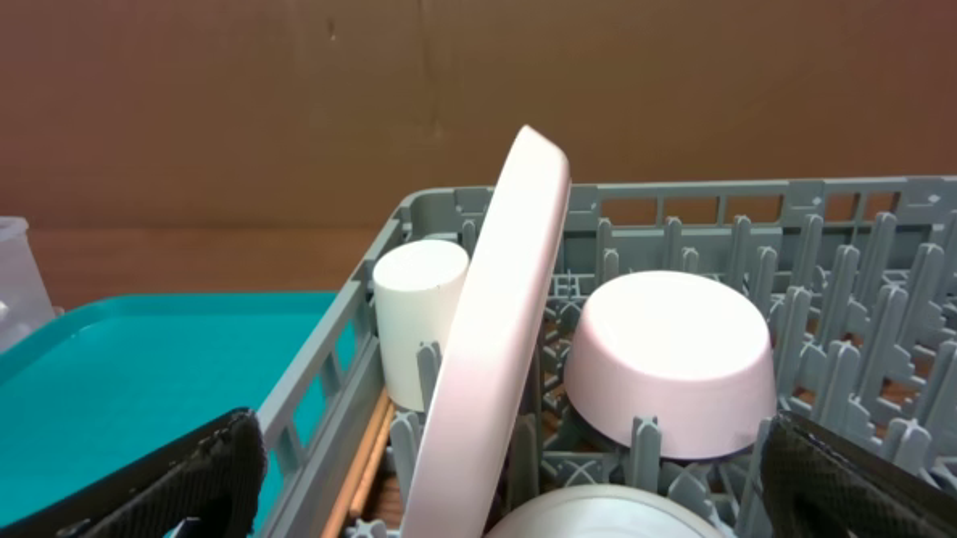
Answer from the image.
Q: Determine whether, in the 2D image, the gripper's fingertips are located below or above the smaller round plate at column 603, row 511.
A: The gripper's fingertips appear above the smaller round plate at column 603, row 511 in the 2D image.
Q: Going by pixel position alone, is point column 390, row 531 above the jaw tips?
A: No.
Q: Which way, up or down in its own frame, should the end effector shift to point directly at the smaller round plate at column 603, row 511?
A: You'd move down.
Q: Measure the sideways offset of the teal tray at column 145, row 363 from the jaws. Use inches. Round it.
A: It's 12 in left.
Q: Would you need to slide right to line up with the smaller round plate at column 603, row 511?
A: yes
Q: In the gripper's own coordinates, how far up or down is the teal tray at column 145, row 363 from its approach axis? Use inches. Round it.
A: Move the gripper 7 in down.
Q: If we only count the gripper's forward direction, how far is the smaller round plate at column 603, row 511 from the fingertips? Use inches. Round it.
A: About 2 in, forward only.
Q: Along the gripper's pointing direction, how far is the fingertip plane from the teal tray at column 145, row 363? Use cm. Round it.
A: Roughly 27 cm.
